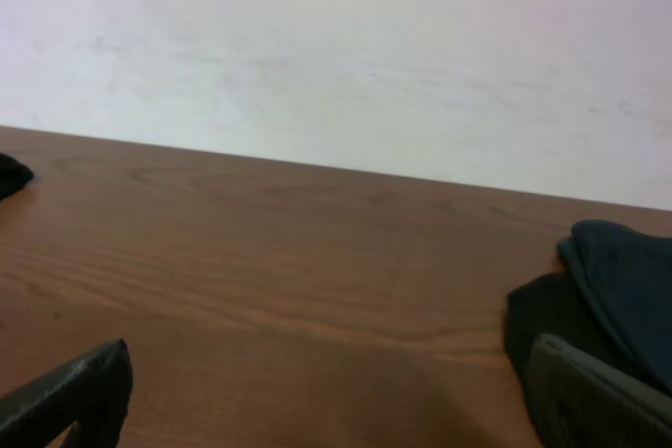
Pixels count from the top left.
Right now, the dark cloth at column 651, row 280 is 0.38 m from the gripper tips.
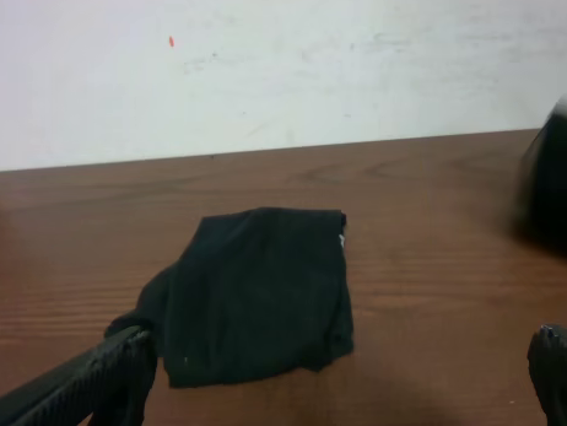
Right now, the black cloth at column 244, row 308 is 0.22 m from the gripper tips.
